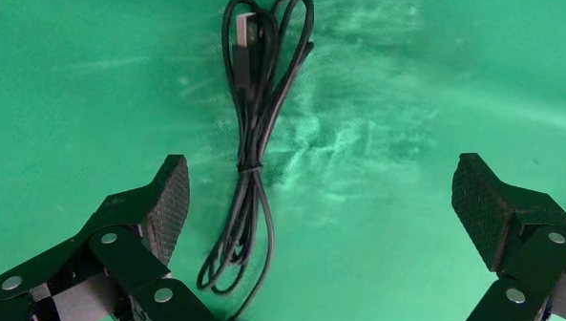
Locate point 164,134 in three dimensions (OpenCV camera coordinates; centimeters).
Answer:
(-5.6, -1.2, 19.8)

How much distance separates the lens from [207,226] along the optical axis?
0.721 feet

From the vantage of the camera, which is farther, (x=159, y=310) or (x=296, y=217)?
(x=296, y=217)

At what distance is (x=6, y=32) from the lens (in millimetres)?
172

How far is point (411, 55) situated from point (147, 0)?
125 mm

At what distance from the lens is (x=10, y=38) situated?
17.3cm

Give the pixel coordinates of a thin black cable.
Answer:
[251, 142]

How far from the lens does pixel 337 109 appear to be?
8.14 inches

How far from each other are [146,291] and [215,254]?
142mm

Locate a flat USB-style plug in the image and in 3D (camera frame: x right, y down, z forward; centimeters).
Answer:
(246, 32), at (-1.6, -5.6, 18.1)

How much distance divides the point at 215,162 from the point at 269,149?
1.09 inches

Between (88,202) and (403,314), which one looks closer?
(88,202)

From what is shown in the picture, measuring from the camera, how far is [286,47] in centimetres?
19.1

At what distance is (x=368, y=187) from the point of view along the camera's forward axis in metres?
0.23

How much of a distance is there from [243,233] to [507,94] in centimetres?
15.9

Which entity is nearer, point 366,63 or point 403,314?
point 366,63

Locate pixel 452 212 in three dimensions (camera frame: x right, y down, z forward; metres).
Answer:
(0.099, 0.030, 0.241)

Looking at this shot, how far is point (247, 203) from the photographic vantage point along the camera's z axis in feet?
0.70

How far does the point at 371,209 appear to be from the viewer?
0.23 m
